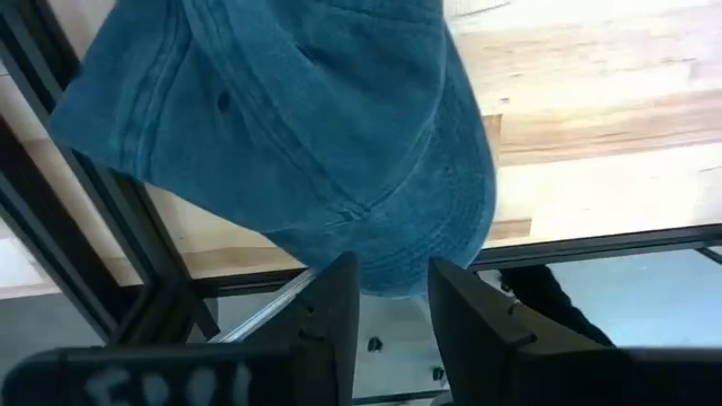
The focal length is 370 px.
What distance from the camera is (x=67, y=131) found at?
0.148 meters

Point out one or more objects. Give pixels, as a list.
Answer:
- teal-blue cap [306,125]

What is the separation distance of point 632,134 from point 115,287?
35.4 centimetres

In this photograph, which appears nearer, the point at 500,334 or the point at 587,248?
the point at 500,334

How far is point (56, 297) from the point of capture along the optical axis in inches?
10.05

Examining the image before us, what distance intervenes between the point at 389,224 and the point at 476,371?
11.6 centimetres

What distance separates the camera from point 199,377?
3.6 centimetres

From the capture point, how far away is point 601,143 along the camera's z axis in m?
0.229

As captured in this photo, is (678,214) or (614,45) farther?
(678,214)

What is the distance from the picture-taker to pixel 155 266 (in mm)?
251

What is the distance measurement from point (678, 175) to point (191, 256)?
0.344m

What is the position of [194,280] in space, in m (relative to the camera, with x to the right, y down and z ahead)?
(-0.126, 0.055, 0.269)

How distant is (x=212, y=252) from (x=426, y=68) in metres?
0.202

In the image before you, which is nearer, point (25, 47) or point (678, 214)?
point (25, 47)

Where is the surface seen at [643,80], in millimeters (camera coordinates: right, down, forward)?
(160, -72, 206)

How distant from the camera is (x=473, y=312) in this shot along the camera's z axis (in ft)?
0.239

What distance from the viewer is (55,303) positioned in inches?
10.01

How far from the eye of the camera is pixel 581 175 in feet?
0.796
